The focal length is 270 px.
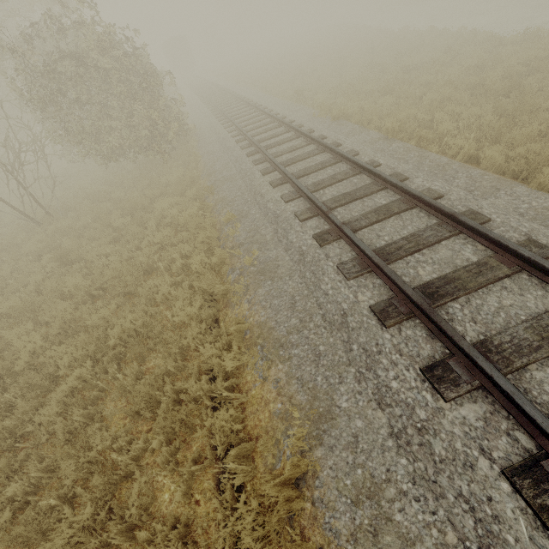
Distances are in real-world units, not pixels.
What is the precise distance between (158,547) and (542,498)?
345 cm

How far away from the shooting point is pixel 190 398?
13.1ft

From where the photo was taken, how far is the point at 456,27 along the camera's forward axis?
21297 mm

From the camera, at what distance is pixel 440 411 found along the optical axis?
2697 millimetres

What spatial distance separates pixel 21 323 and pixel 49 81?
28.4 feet

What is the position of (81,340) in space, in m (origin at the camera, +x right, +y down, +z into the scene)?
(-3.39, 1.15, 4.80)

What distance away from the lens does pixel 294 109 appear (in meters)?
13.1

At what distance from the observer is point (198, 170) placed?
11195mm

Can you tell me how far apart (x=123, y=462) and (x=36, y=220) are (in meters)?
11.0

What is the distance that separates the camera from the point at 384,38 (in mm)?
22656

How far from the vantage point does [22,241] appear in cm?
1023

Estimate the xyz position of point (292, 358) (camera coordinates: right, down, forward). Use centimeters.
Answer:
(25, 113, 369)

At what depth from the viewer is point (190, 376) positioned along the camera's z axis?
4.53m

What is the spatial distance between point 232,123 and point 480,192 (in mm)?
11504

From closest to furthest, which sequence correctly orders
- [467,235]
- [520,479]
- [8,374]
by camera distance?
[520,479] < [467,235] < [8,374]

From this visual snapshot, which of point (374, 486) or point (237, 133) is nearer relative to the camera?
point (374, 486)

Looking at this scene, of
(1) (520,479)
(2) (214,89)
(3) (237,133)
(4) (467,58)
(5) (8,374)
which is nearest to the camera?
(1) (520,479)

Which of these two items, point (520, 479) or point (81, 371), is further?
point (81, 371)

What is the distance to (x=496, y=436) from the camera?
8.04 ft

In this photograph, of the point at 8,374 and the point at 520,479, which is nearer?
the point at 520,479

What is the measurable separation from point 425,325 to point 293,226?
3.20 metres

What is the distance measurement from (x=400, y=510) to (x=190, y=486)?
2397 mm
